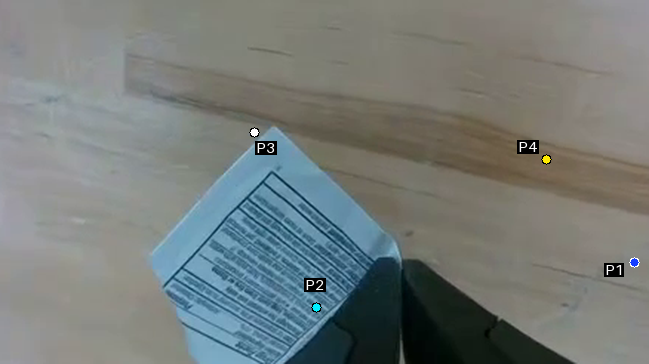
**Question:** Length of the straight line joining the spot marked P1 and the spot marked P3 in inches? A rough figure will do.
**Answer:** 3

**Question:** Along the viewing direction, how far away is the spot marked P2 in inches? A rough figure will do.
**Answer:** 4

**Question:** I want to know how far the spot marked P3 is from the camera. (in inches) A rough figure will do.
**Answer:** 4

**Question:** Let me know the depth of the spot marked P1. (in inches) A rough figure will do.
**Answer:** 3

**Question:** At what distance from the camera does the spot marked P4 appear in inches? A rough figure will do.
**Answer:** 4

